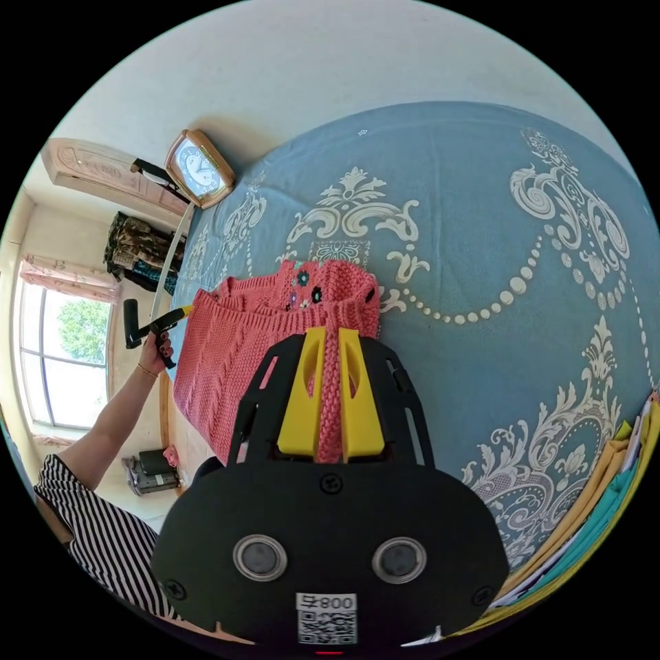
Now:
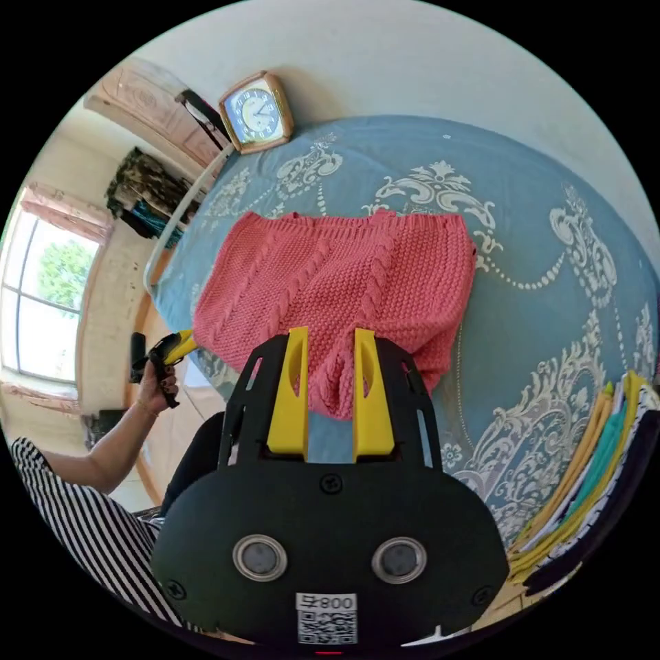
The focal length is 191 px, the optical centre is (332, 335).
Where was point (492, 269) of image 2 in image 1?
[412, 305]
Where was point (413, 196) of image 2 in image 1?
[319, 230]
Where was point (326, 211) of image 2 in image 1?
[252, 270]
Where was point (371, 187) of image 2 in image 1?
[284, 232]
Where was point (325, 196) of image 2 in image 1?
[251, 253]
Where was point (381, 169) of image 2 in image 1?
[293, 206]
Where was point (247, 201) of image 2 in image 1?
[206, 264]
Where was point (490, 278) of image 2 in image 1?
[408, 320]
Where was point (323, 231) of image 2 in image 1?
[247, 297]
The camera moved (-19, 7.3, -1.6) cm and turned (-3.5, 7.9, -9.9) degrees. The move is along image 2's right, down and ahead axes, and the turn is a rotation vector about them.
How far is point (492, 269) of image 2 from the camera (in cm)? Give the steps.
Match in image 1: (412, 305)
Lens distortion: too large to triangulate
Depth: about 23.4 cm
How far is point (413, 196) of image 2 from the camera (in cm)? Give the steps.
Match in image 1: (319, 230)
Lens distortion: too large to triangulate
Depth: about 30.1 cm
